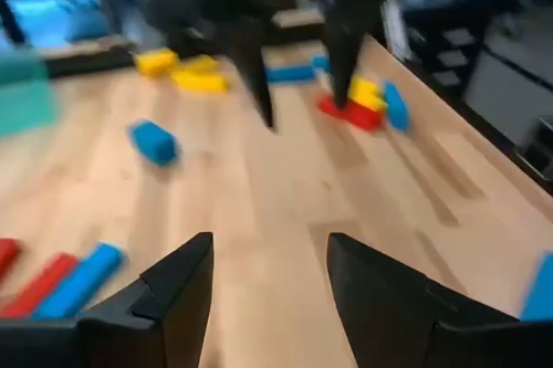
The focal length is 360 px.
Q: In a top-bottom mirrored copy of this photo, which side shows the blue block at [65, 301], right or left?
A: left
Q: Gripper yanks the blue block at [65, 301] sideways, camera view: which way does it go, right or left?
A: right
